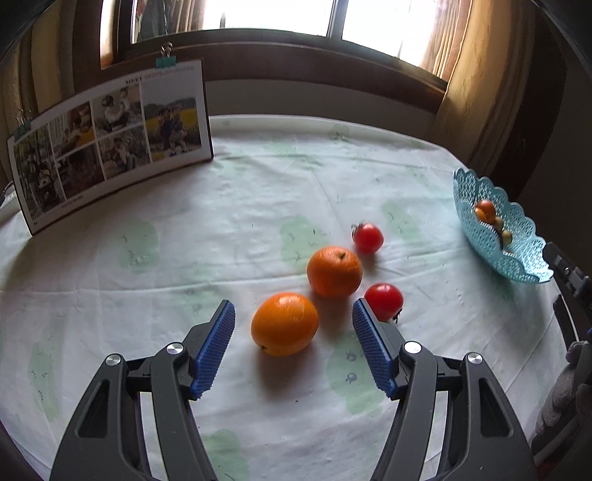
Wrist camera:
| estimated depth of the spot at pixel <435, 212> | 27.0 cm |
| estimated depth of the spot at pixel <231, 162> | 27.4 cm |
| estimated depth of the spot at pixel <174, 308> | 14.3 cm |
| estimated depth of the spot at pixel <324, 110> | 62.2 cm |
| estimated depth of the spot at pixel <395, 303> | 14.7 cm |
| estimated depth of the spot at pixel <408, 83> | 58.9 cm |
